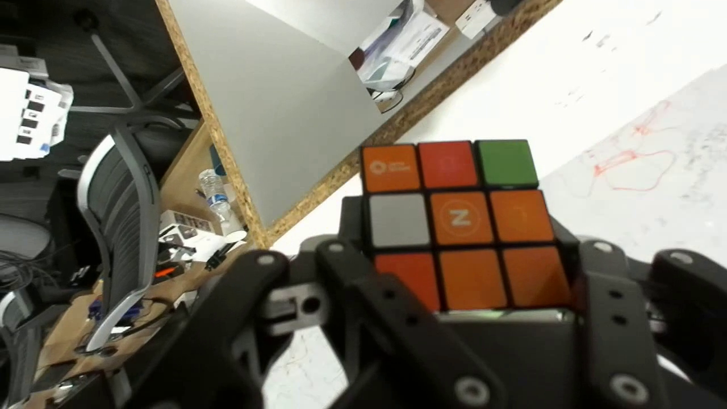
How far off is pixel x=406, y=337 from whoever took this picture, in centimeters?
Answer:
roughly 7.9 cm
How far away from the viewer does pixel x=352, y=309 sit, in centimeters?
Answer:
roughly 9.8 cm
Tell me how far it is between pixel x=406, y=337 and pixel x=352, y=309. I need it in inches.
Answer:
roughly 0.9 in
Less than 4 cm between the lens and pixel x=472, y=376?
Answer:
nope
